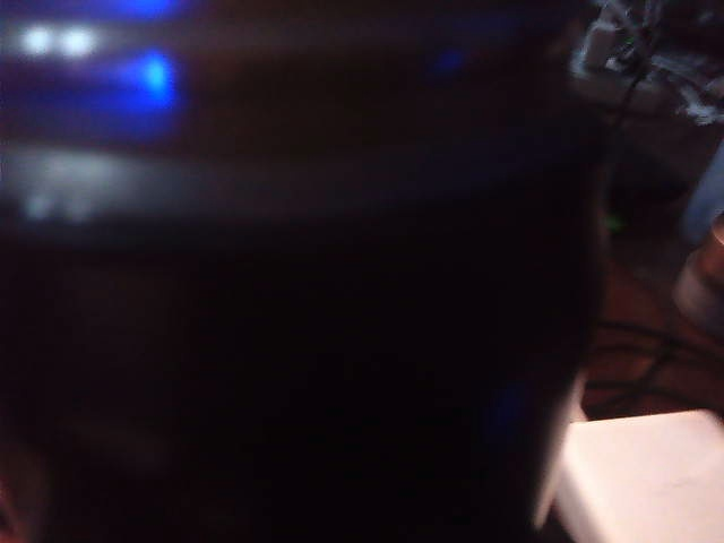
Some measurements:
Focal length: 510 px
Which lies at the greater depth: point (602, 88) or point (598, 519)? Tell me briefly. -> My answer is point (602, 88).
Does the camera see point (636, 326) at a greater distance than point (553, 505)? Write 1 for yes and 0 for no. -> 1
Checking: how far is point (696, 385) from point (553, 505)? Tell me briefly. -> I'd say 12.0 cm.
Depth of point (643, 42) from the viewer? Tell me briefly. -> I'd estimate 59.2 cm.
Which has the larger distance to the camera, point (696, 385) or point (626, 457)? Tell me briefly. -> I'd go with point (696, 385).
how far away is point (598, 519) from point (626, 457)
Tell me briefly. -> 3.1 cm or so.
